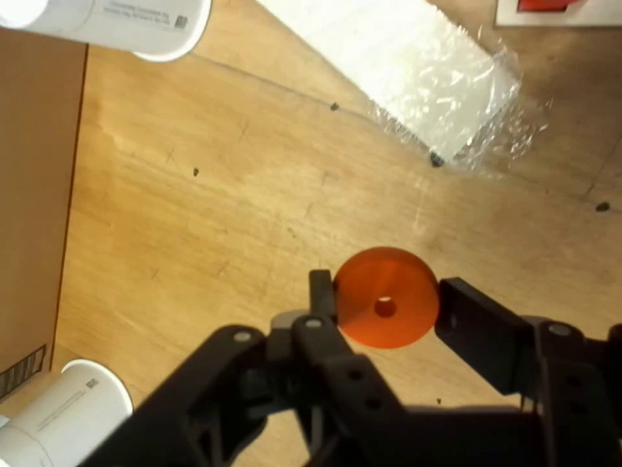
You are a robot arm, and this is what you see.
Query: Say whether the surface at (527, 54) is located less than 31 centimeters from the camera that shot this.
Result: yes
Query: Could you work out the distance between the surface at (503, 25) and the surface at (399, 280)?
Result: about 16.7 centimeters
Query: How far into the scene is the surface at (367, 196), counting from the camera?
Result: about 30.2 centimeters
